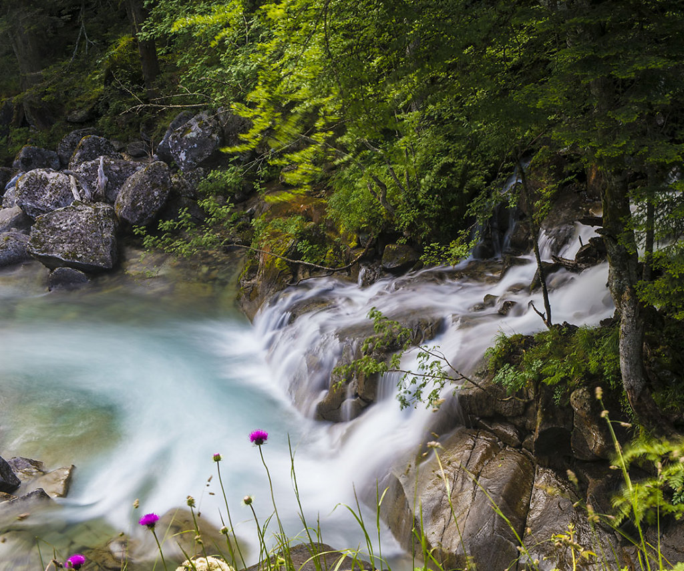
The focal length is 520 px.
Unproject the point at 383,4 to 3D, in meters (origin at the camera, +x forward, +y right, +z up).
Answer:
(3.63, 0.29, 1.97)

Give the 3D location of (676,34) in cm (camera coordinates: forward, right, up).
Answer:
(277, 178, 134)

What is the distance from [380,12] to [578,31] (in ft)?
4.46

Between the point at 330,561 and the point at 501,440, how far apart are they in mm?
1953

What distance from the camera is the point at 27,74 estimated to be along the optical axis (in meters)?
17.5

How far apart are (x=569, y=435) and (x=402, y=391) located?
71.1 inches

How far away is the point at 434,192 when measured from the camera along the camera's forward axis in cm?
770

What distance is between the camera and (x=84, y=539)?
460cm

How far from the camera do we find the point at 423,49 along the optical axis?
145 inches

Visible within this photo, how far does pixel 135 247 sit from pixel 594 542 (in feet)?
37.3

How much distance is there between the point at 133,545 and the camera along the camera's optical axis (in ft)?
14.8

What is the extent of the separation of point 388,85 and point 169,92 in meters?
13.0

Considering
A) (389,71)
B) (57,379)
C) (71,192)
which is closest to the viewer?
(389,71)

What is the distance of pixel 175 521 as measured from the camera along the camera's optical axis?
4871mm

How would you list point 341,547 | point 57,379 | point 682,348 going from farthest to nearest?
point 57,379
point 341,547
point 682,348

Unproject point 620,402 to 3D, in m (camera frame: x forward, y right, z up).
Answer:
(3.79, 2.04, -0.86)

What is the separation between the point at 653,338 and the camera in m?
3.76

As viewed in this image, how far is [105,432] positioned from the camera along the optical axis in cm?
637

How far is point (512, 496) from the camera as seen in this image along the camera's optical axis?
406cm

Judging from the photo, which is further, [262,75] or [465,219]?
[465,219]

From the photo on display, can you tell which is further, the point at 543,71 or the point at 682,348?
the point at 543,71

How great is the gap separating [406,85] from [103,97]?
15.1 m

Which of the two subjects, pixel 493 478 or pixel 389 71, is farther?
pixel 389 71
